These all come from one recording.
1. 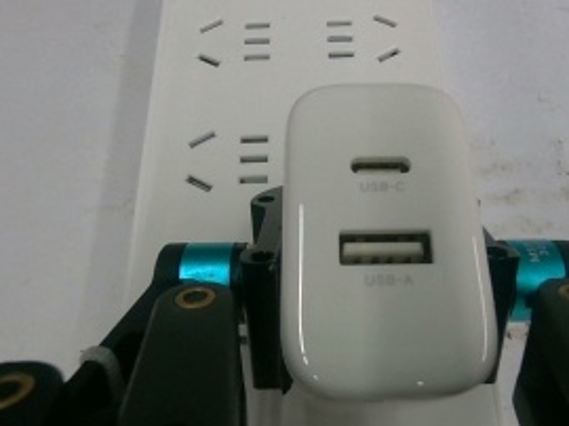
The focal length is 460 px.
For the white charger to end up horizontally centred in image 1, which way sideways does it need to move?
left
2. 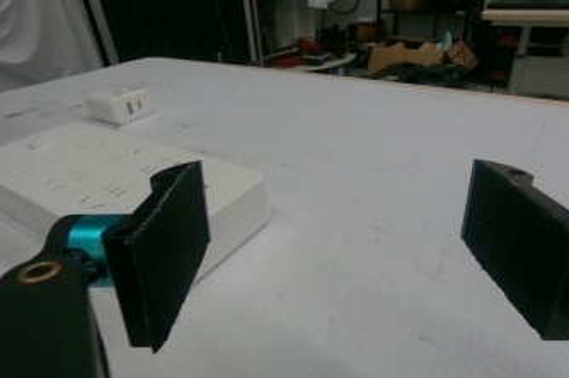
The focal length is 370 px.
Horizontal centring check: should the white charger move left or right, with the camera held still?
right
